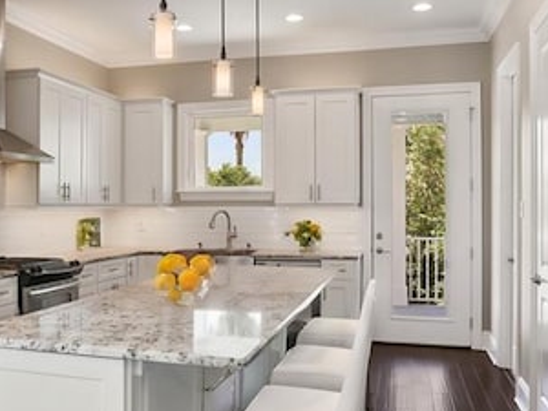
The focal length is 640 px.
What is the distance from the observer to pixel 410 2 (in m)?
5.37

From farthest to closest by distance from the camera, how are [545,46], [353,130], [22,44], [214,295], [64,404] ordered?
[353,130] > [22,44] > [545,46] > [214,295] > [64,404]

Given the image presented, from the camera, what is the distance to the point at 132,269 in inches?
237

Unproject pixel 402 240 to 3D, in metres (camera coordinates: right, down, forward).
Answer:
(1.23, 0.34, 6.47)

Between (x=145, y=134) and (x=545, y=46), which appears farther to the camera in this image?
(x=145, y=134)

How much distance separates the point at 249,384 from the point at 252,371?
0.09 metres

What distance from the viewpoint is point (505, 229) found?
18.0 feet

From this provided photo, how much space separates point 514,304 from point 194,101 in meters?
3.67

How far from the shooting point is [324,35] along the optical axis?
6.28 meters

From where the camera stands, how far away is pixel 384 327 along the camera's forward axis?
644cm

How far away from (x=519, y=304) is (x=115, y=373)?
3.58m

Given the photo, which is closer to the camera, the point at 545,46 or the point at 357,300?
the point at 545,46

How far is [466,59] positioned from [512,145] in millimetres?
1286

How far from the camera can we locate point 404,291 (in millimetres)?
6469

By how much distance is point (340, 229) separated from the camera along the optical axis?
6503mm

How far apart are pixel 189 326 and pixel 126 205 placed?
4519mm

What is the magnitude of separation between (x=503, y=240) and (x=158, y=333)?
4.09m

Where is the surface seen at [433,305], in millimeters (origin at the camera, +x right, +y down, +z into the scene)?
(1514, 976, 6422)

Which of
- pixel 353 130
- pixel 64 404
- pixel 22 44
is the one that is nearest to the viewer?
pixel 64 404

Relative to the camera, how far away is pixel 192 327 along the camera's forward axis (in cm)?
219

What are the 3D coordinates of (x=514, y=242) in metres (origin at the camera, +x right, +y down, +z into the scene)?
(1.74, 0.27, 4.99)

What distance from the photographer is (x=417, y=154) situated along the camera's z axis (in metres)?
6.42
